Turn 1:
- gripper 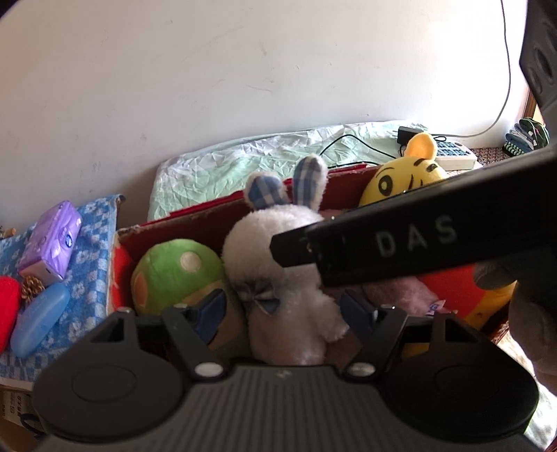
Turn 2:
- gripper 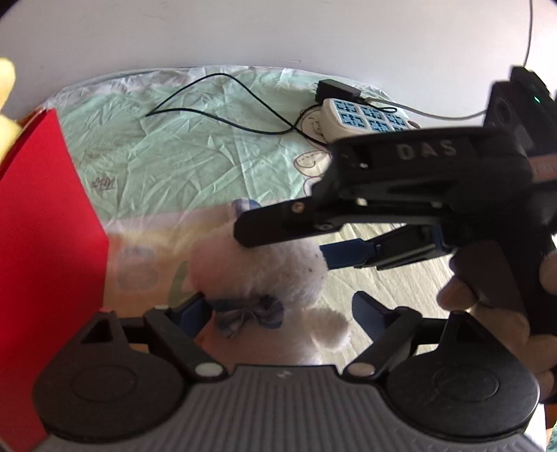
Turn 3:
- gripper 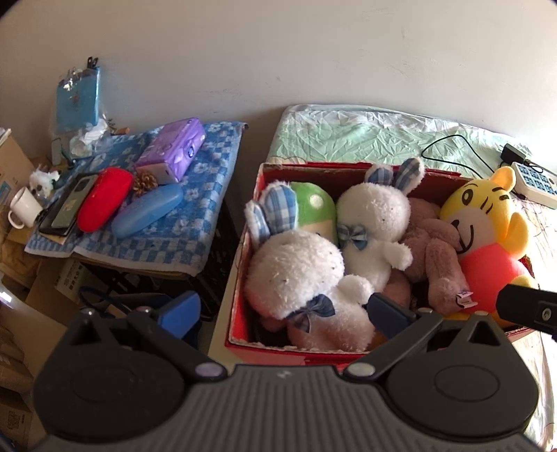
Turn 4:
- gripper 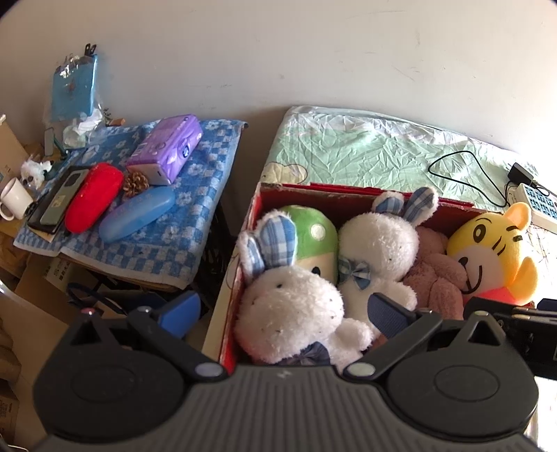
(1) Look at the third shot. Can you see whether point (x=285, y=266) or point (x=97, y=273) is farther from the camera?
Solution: Point (x=97, y=273).
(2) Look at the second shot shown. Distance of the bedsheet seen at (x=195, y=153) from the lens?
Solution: Around 26.4 centimetres.
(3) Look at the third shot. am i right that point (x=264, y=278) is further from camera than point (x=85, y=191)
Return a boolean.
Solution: False
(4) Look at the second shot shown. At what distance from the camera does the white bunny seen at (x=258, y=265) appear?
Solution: Around 12.6 centimetres.
